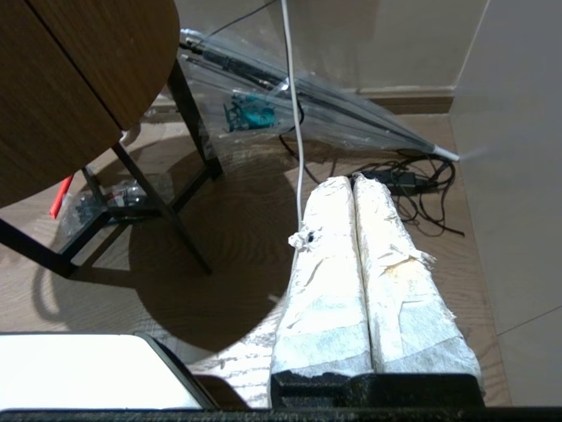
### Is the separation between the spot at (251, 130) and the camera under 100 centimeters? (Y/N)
Y

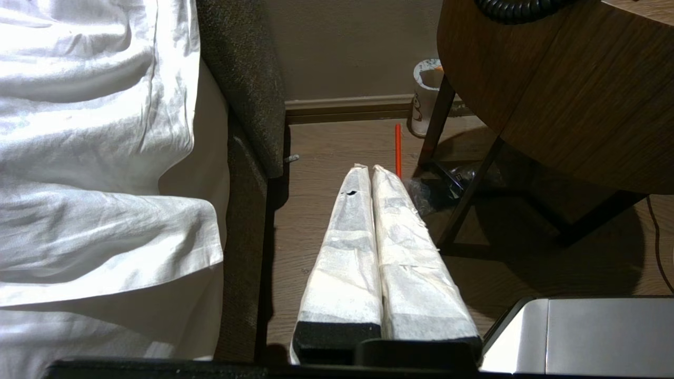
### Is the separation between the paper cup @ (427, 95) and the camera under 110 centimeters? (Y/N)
Y

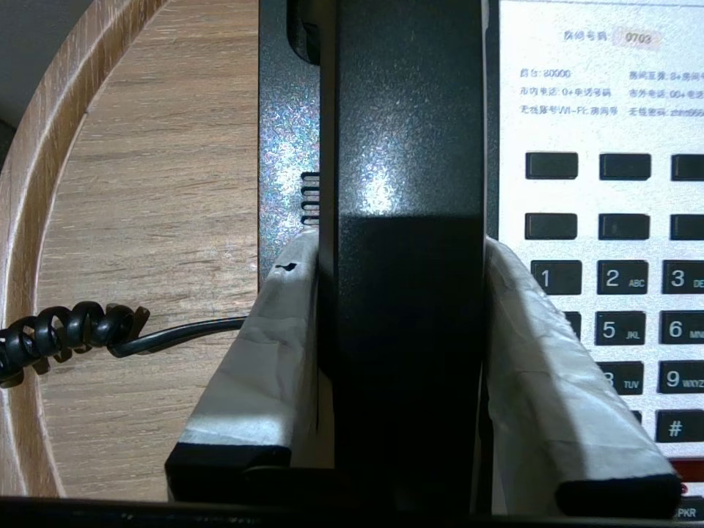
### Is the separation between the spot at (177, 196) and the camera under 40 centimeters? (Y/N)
Y

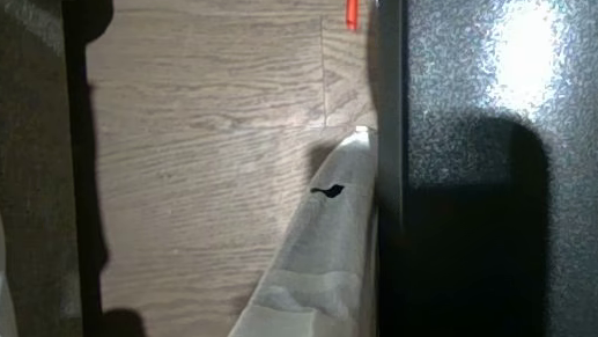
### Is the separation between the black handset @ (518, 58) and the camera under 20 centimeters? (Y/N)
Y

